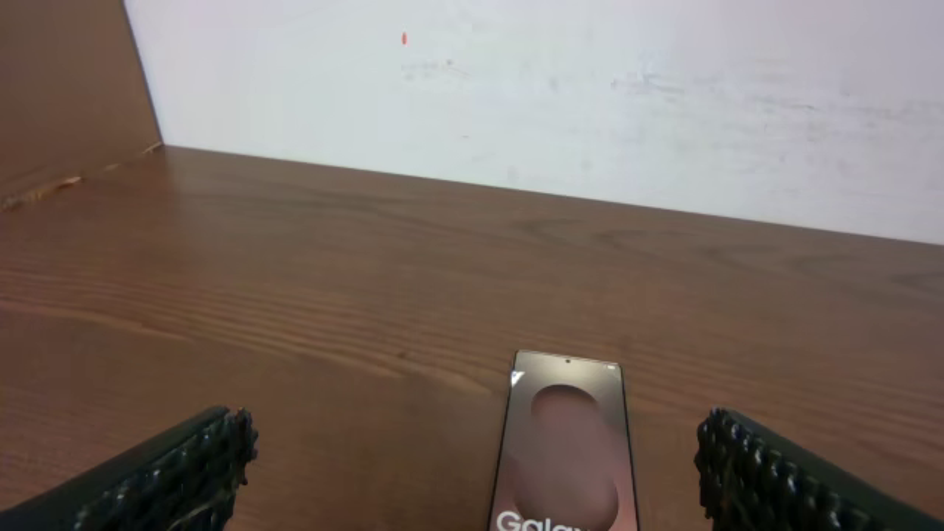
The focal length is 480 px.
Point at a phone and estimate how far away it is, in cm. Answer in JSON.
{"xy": [565, 491], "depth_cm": 25.3}
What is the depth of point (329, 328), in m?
0.364
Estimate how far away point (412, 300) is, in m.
0.401
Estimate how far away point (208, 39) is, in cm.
57.7
